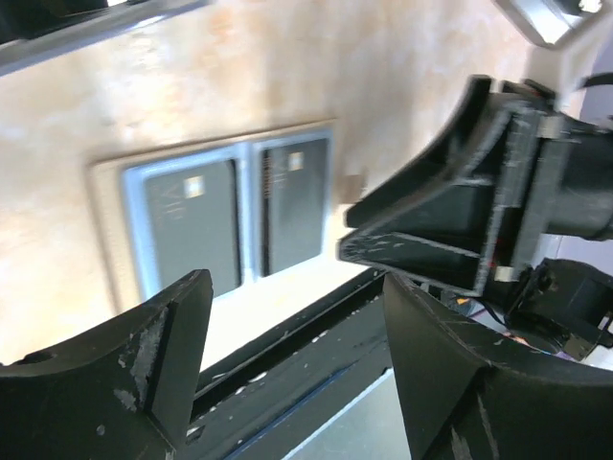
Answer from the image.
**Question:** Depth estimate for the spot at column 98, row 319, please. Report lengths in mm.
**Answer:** It's about 219 millimetres away.

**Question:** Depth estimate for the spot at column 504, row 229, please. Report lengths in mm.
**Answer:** It's about 212 millimetres away.

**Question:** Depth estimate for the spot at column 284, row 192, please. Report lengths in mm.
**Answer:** It's about 261 millimetres away.

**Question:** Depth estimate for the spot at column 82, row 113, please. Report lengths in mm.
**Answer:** It's about 178 millimetres away.

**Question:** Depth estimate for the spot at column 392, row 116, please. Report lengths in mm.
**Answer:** It's about 312 millimetres away.

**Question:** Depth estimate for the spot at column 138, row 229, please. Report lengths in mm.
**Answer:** It's about 212 millimetres away.

